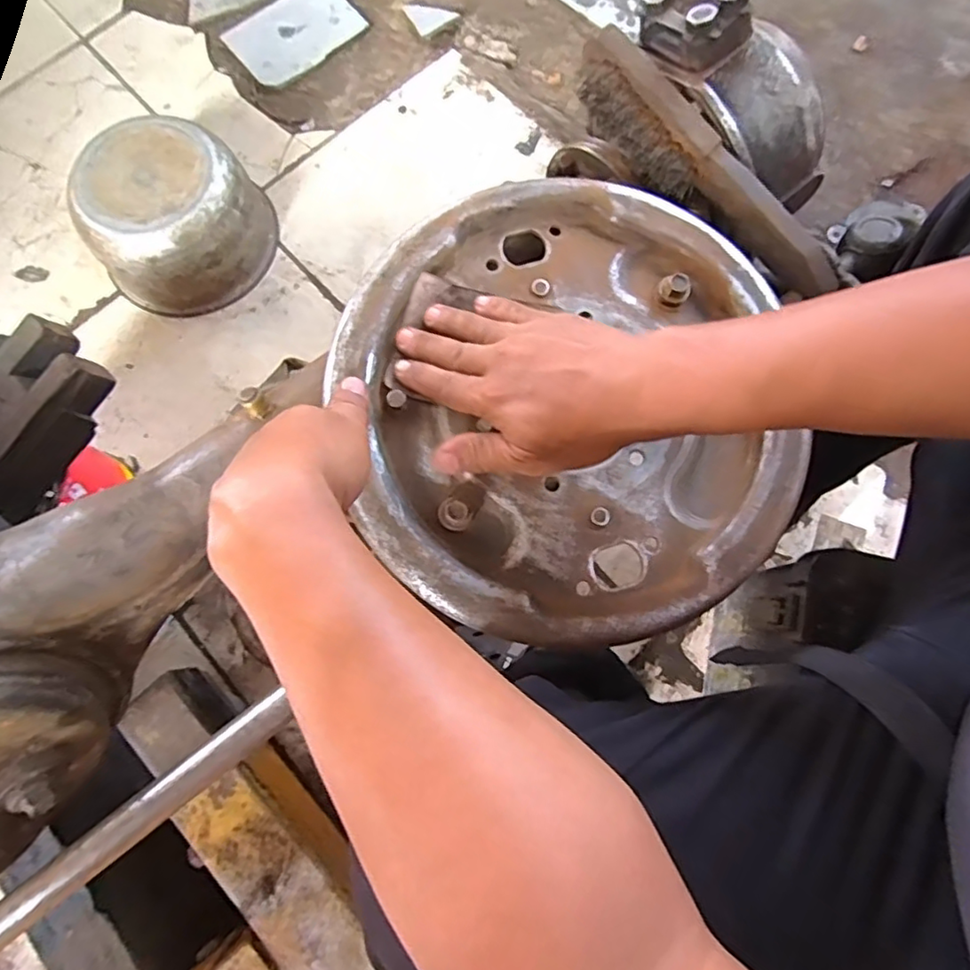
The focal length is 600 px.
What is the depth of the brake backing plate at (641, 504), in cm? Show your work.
Edge pixels: (371, 434), (810, 434)
Physical size ≈ 27.8 cm
Size in the image = 810 − 371 = 439 px
Depth = focal length × physical size ÷ size in the image = 600 × 27.8 ÷ 439 = 38.0 cm
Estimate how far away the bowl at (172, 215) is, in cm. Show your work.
Edge pixels: (107, 128), (237, 300)
Physical size ≈ 27.9 cm
Size in the image = √((237 − 107)² + (300 − 128)²) = 216 px
Depth = focal length × physical size ÷ size in the image = 600 × 27.9 ÷ 216 = 77.5 cm
